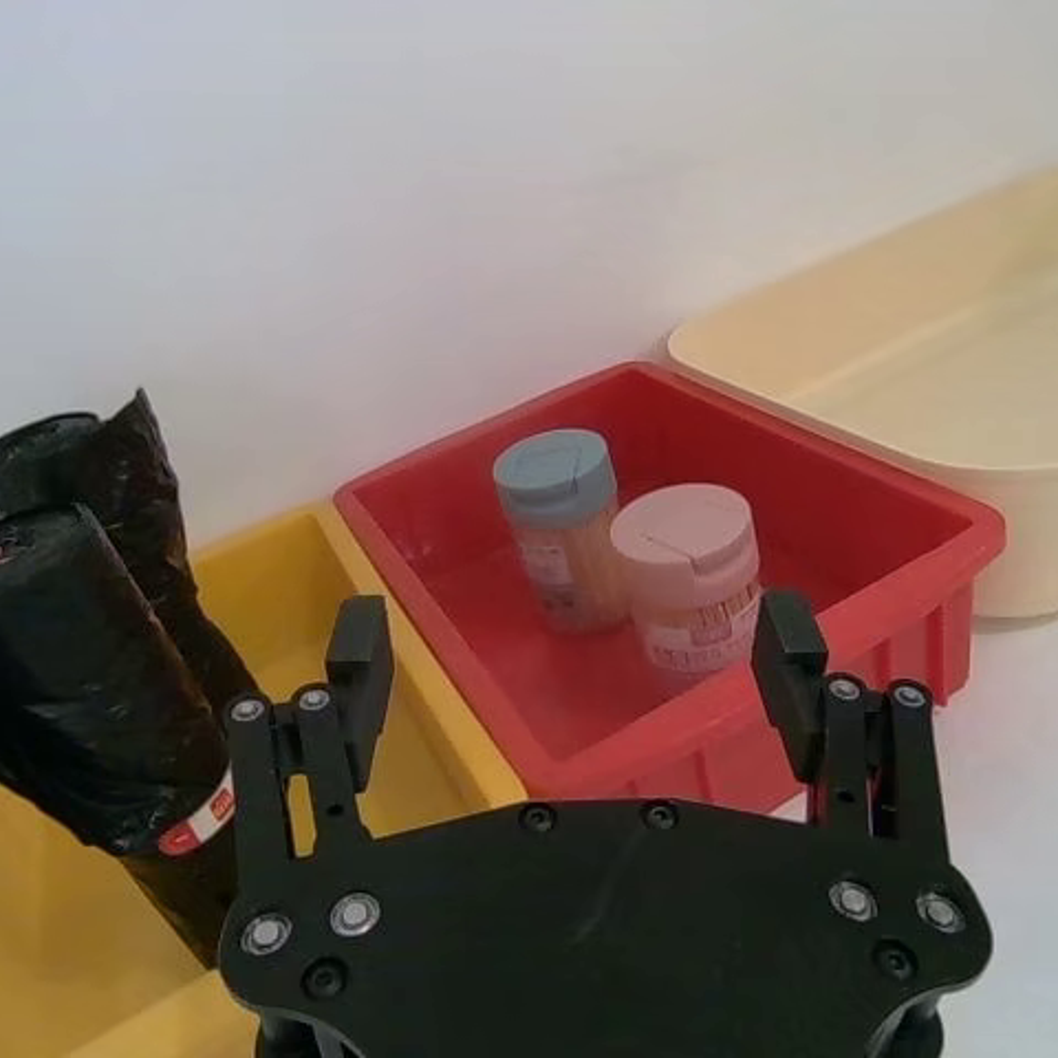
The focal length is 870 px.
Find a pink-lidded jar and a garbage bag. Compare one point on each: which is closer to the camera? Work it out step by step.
Pink-lidded jar: at (684, 538), depth ≈ 28.7 cm
Garbage bag: at (23, 651), depth ≈ 19.8 cm
Comparison: 19.8 < 28.7
Closer to the camera: garbage bag
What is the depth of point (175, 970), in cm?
28.6
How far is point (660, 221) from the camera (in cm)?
47.3
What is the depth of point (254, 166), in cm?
36.6
